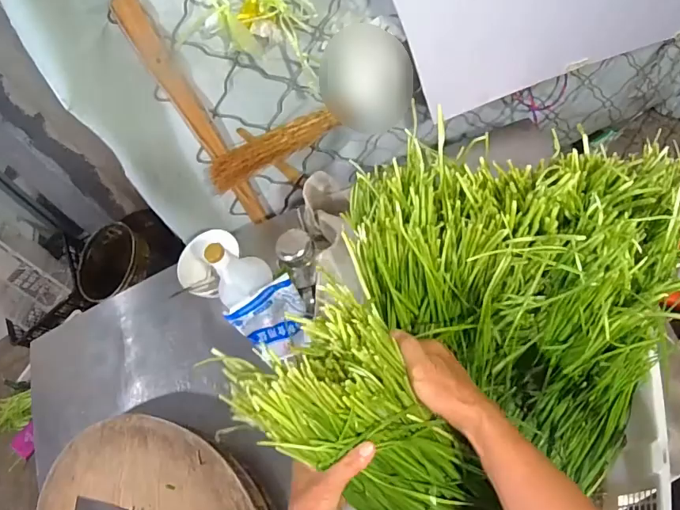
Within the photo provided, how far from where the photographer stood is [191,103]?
0.770 metres

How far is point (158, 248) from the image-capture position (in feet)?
6.266

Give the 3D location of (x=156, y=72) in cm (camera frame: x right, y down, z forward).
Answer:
(-28.9, -29.0, 69.5)

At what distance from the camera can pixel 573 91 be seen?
3.091 ft

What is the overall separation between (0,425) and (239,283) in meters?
1.464

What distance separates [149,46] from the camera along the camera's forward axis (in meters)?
0.656

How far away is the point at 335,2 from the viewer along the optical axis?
0.722 metres

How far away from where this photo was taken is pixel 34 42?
1.674 ft

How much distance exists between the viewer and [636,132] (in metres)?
1.188

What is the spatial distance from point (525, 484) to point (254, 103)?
73.1 centimetres

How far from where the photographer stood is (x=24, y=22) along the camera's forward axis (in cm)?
48.6

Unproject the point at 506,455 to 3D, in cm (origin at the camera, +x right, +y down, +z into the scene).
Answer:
(14.7, 17.6, 39.1)

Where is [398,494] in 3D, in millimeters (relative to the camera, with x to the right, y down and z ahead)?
(59, 247, 460)

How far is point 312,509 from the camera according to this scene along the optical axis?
0.425m
